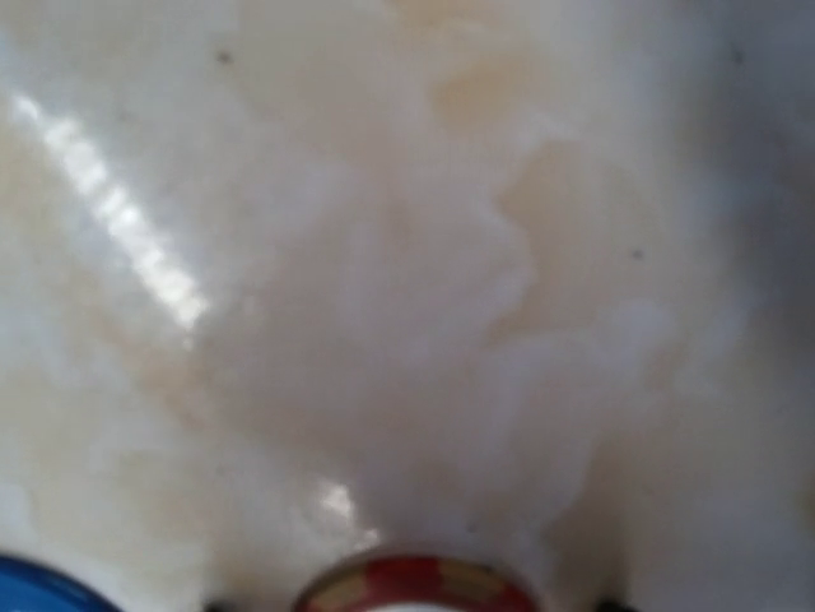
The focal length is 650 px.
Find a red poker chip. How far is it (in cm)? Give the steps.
Position in the image: (403, 583)
Opposite edges: (313, 583), (515, 583)
Span in pixels = 515 - 313 = 202 px
True span ~ 2.9 cm
Distance from the camera = focal length * true span / span in pixels = 650 * 2.9 / 202 = 9.3 cm
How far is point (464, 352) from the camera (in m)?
0.08
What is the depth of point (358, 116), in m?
0.07
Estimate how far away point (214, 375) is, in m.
0.08
